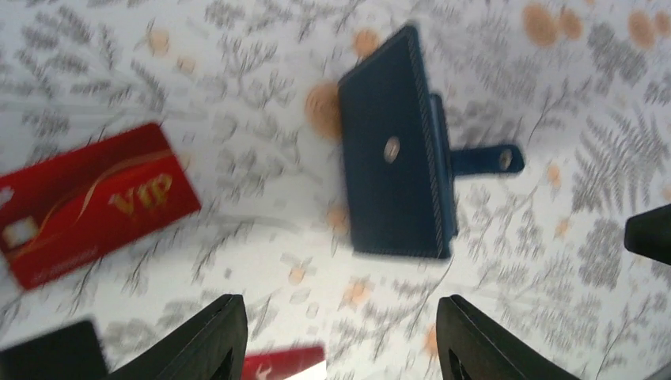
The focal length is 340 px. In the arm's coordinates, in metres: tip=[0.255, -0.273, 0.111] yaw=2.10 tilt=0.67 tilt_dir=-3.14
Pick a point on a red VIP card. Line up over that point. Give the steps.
Red VIP card: at (96, 197)
Going straight down, the gripper lands at: (274, 273)
Gap right in the image ≈ -0.090 m
Gap up in the image ≈ 0.041 m
Image right, in the arm's axes = (cos(yaw), sin(yaw)) = (cos(2.10), sin(2.10)) = (-0.505, 0.863)
Image up, in the arm's axes = (-sin(yaw), cos(yaw)) = (-0.863, -0.505)
Move = gap right × image right + gap up × image up = -0.090 × (-0.505, 0.863) + 0.041 × (-0.863, -0.505) = (0.010, -0.098) m
New position = tip + move = (0.255, -0.273) + (0.010, -0.098) = (0.265, -0.371) m
Distance to move = √(0.010² + (-0.098)²) = 0.099 m
Lined up to begin with (within 0.02 m)? 0.099 ≥ 0.02, so no
